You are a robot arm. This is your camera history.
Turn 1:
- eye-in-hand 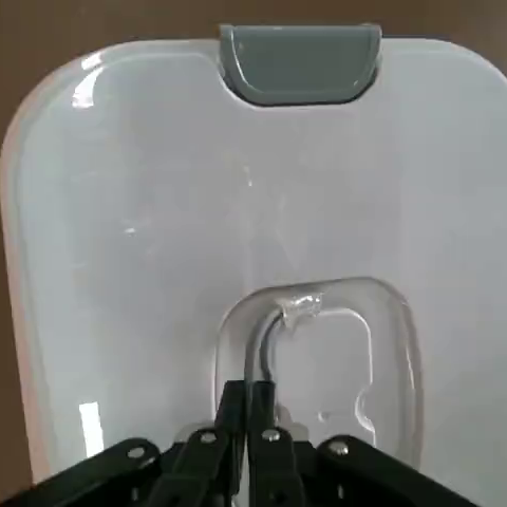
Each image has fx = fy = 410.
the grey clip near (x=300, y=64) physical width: 3.0 cm
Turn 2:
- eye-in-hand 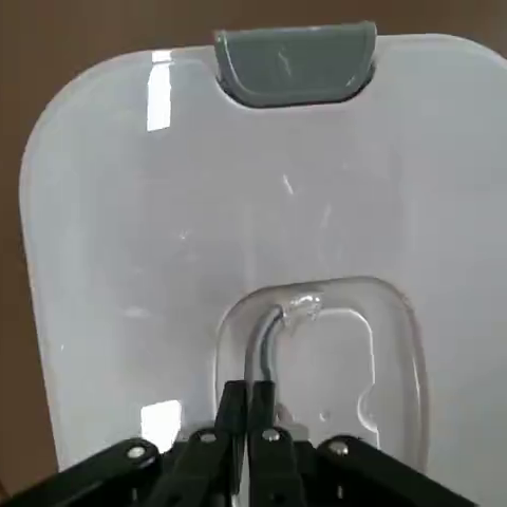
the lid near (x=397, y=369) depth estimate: 19.1 cm
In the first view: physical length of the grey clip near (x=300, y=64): 6.4 cm
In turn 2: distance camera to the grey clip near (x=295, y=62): 16.4 cm
